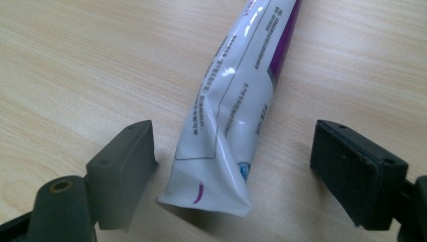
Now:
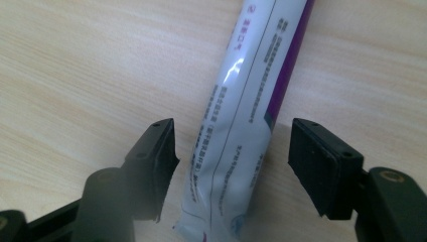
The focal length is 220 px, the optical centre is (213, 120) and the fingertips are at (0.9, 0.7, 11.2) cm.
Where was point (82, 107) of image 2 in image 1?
[84, 77]
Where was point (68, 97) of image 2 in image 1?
[73, 69]
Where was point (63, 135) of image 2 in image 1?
[55, 101]
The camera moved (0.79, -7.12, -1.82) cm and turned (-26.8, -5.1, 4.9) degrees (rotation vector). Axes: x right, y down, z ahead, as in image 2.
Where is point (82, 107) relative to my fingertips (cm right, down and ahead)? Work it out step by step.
Match in image 1: (84, 77)
Lens distortion: small
With the camera's turn undone = (84, 77) rotated by (26.8, 5.1, -4.9) degrees = (76, -31)
Disparity in y = -31 − 107 = -138 px
Pixels from centre = -31 − 120 = -151 px
Depth = (focal length × move down − pixels from centre × move ahead) / disparity = (220 × (-7.12) − (-151) × (-1.82)) / (-138) = (-1566.4 − 274.82) / (-138) = -1841.22 / (-138) = 13.3 cm
Right of the camera = (x − centre x) × depth / focal length = (82 − 213) × 13.3 / 220 = -7.9 cm
Down from the camera = (y − centre y) × depth / focal length = (107 − 120) × 13.3 / 220 = -0.8 cm
From the fingertips = (right, down, depth) − fingertips = (-7.9, -0.8, 13.3) − (0.9, 0.7, 11.2) = (-8.8, -1.5, 2.1) cm
Between the fingers? no
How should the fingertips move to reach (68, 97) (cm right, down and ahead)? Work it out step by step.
Match in image 1: (73, 69)
Lens distortion: small
With the camera's turn undone = (73, 69) rotated by (26.8, 5.1, -4.9) degrees = (61, -40)
Disparity in y = -40 − 97 = -137 px
Pixels from centre = -40 − 120 = -160 px
Depth = (focal length × move down − pixels from centre × move ahead) / disparity = (220 × (-7.12) − (-160) × (-1.82)) / (-137) = (-1566.4 − 291.2) / (-137) = -1857.6 / (-137) = 13.6 cm
Right of the camera = (x − centre x) × depth / focal length = (68 − 213) × 13.6 / 220 = -9.0 cm
Down from the camera = (y − centre y) × depth / focal length = (97 − 120) × 13.6 / 220 = -1.4 cm
From the fingertips = (right, down, depth) − fingertips = (-9.0, -1.4, 13.6) − (0.9, 0.7, 11.2) = (-9.9, -2.1, 2.4) cm
Between the fingers? no
